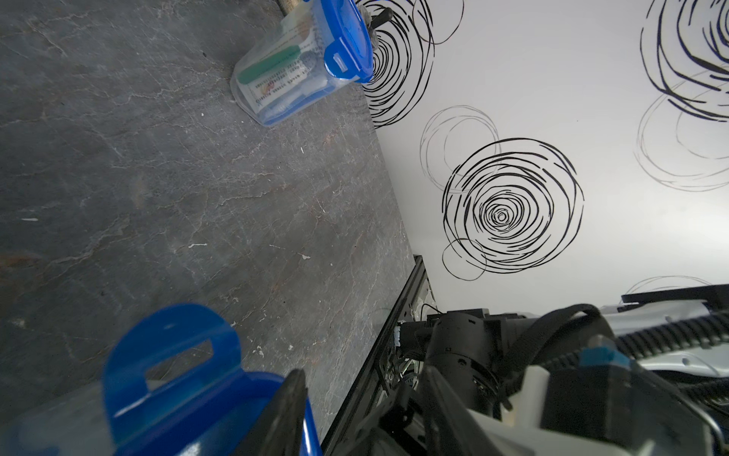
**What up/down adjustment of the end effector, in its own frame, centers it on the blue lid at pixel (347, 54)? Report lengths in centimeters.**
The up/down offset of the blue lid at pixel (347, 54) from the tool axis, in gripper coordinates, is 11.7 centimeters up.

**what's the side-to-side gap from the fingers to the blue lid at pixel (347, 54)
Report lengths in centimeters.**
With respect to the gripper tips, the lateral displacement of the blue lid at pixel (347, 54) is 1.3 centimeters left.

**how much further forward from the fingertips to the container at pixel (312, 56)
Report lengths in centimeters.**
The gripper's remaining advance to be level with the container at pixel (312, 56) is 22.4 centimeters.

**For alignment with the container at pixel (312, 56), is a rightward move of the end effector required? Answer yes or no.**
no

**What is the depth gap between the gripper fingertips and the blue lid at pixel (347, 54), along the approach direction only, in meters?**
The forward distance from the fingertips along the approach axis to the blue lid at pixel (347, 54) is 0.210 meters.

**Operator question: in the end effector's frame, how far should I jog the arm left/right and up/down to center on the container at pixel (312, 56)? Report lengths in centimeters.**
The sideways and vertical offset from the gripper's axis to the container at pixel (312, 56) is 4.7 centimeters left and 11.8 centimeters up.

